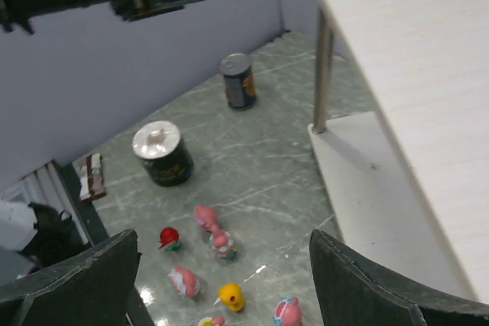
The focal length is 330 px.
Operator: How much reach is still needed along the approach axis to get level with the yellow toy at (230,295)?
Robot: 132 mm
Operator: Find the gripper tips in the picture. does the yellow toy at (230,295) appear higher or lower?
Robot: lower
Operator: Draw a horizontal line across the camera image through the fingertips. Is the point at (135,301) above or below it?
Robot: below
